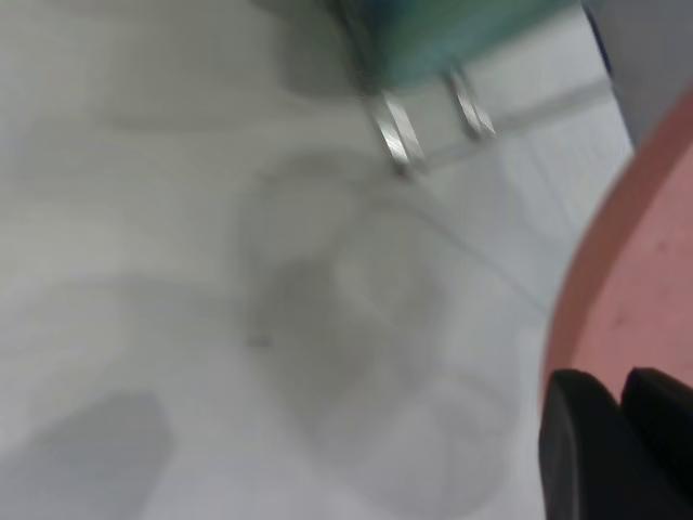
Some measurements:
[request] So how far is pixel (24, 453) from pixel (107, 313), in cm?
[reply] 4 cm
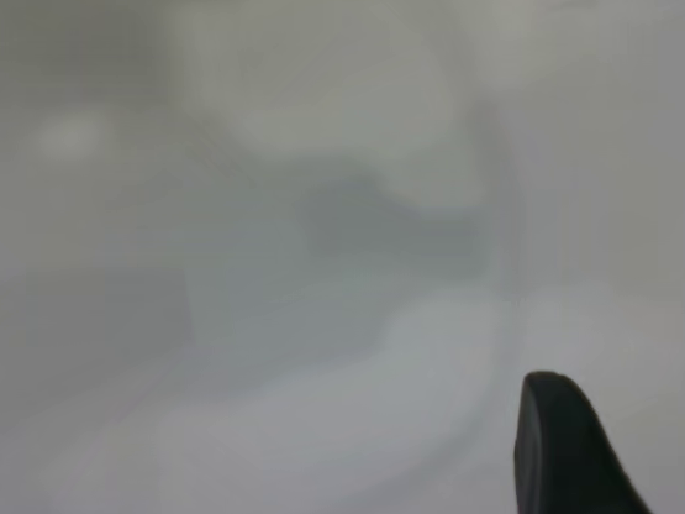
[request] So how far is pixel (270, 221) from pixel (416, 14), in cm?
[reply] 6 cm
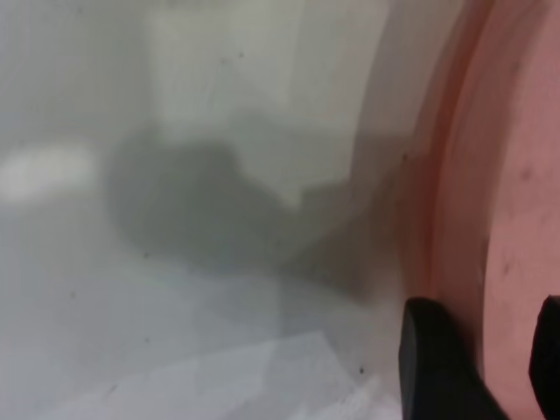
[request] So how far is pixel (200, 61) from pixel (88, 270), in cm?
[reply] 5 cm
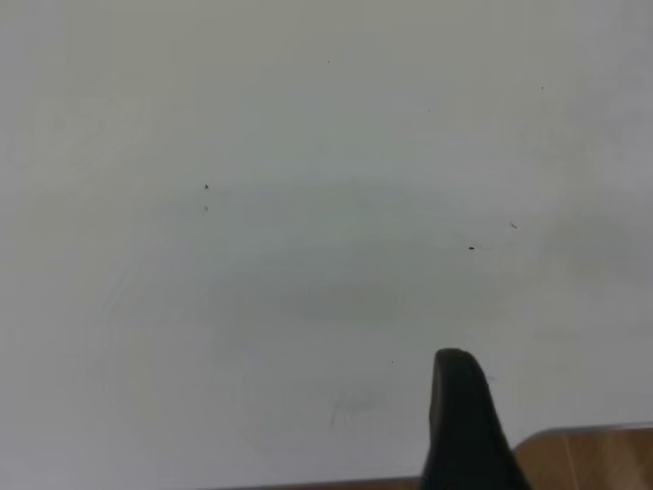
[request] So how far is pixel (444, 191) from pixel (467, 213), in cm?
[reply] 3 cm
